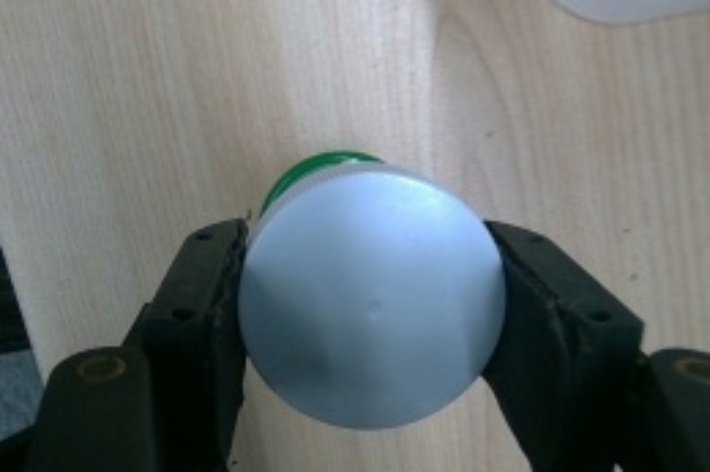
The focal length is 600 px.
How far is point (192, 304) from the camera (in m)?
0.077
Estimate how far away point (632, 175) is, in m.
0.170
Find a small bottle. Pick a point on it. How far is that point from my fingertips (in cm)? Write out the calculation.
Where the fingertips would meet: at (357, 263), depth ≈ 11.2 cm
Small bottle: at (372, 268), depth ≈ 8.6 cm
Ahead = object depth - fingertip depth = 8.6 - 11.2 = -2.6 cm
Right of the fingertips ≈ 0.0 cm
Down from the fingertips ≈ -0.1 cm
Distance = √(ahead² + right² + down²) = √((-2.6)² + 0.0² + (-0.1)²) = 2.6 cm
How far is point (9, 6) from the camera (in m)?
0.156
